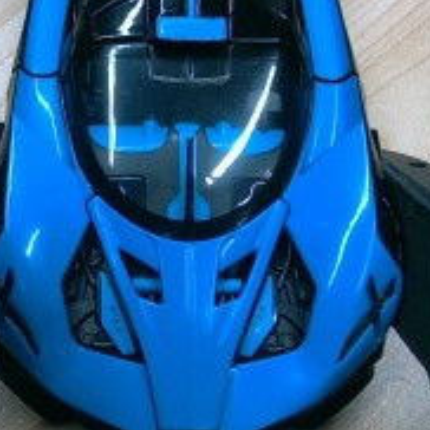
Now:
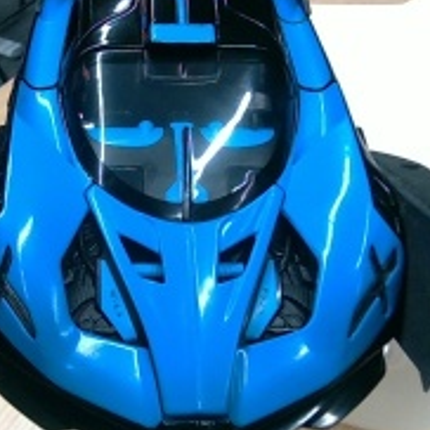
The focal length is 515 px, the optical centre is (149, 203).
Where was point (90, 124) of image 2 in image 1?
moved
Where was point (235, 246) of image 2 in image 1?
moved
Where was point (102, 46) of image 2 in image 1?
moved
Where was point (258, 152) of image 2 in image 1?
moved
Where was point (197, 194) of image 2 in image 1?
moved
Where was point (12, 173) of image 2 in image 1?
moved
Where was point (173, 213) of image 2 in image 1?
moved
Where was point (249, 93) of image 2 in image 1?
moved
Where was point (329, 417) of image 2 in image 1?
moved
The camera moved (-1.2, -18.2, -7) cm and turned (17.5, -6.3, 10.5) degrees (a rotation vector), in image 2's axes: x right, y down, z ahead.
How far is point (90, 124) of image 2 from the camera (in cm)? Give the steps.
In image 1: it moved, so can't triangulate
Depth ~ 8.7 cm
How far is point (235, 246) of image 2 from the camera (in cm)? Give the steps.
In image 1: it moved, so can't triangulate
Depth ~ 7.9 cm
